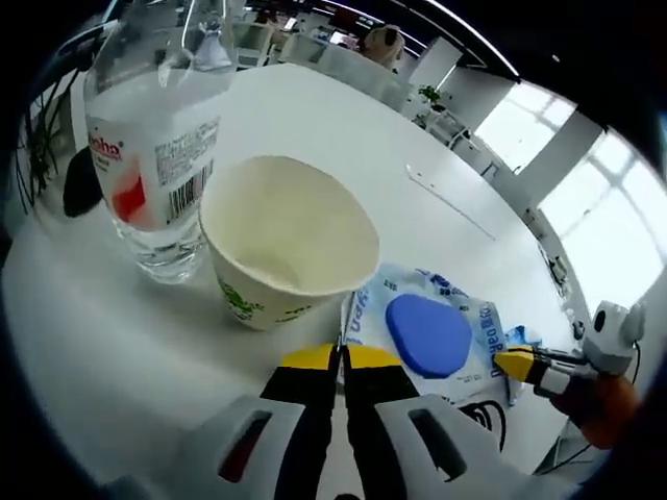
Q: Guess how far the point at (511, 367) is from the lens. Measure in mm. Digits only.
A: 145
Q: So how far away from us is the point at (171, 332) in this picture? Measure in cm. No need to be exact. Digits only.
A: 9
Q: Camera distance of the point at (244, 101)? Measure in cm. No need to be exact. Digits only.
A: 28
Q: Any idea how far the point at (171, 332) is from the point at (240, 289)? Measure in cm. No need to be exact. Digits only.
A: 8
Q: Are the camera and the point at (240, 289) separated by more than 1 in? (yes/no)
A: Yes.
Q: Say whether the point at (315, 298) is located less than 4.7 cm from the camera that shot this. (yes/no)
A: No.
